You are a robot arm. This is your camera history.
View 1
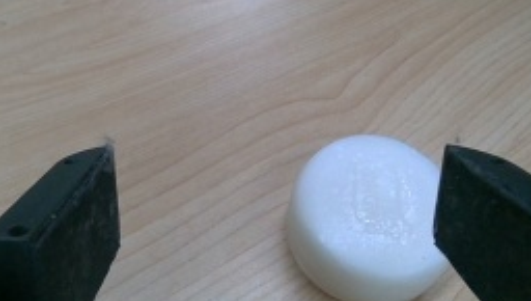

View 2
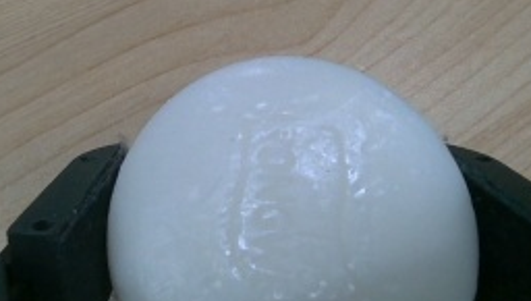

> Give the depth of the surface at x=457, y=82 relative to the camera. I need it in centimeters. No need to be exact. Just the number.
13
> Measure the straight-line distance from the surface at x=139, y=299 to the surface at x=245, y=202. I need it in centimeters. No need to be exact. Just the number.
2
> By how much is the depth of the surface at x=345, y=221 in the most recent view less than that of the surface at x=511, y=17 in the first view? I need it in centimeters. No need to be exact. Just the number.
23
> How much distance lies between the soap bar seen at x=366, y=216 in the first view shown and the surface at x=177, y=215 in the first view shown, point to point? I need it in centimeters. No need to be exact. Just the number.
9
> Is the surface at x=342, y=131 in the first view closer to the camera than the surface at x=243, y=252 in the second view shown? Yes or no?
no
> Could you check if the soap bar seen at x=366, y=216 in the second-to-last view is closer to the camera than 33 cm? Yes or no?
yes
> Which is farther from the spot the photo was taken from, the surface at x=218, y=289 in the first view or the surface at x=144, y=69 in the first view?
surface at x=144, y=69 in the first view
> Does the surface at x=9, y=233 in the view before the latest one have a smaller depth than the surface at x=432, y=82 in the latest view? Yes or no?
yes
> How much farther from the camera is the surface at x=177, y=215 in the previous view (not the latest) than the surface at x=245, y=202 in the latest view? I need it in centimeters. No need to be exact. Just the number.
14
